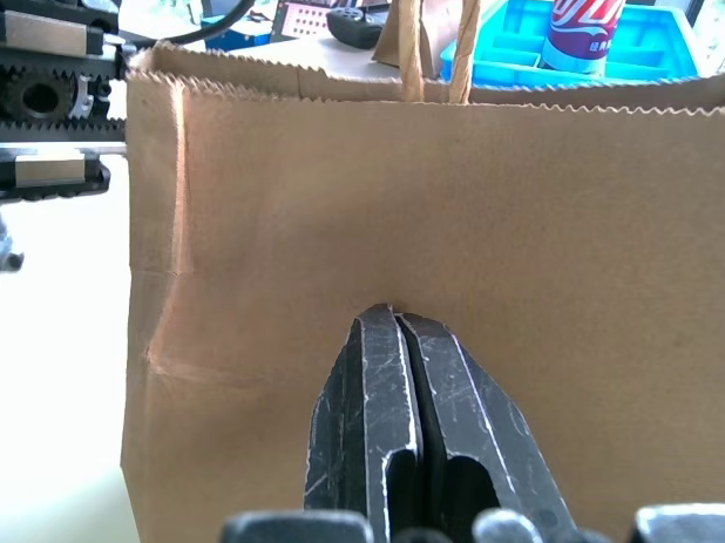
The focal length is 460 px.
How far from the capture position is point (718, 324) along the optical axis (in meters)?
0.089

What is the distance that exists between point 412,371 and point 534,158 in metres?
0.046

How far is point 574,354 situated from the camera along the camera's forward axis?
95mm

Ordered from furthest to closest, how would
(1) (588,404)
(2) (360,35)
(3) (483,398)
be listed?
(2) (360,35)
(1) (588,404)
(3) (483,398)

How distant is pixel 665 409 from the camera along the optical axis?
94 mm

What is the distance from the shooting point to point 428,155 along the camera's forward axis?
91mm

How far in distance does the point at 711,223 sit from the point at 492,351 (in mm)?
47

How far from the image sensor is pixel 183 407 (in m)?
0.113

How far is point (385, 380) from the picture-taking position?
68mm

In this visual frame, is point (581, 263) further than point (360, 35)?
No

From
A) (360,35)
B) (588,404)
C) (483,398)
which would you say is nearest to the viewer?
(483,398)

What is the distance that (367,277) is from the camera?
0.102 metres

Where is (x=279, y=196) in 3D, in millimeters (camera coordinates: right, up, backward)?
(-18, 16, -100)

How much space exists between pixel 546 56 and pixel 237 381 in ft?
1.461

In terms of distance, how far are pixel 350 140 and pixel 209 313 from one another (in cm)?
5.2

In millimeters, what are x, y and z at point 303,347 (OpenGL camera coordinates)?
(-14, -18, -108)

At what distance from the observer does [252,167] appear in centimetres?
9.9

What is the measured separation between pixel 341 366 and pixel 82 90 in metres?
0.110

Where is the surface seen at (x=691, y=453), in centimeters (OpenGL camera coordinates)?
(6.9, -3.8, -9.6)

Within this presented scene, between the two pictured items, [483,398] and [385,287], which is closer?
[483,398]

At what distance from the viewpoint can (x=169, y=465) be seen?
11.9 centimetres

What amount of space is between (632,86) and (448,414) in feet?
0.255

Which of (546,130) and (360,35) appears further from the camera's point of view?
(360,35)
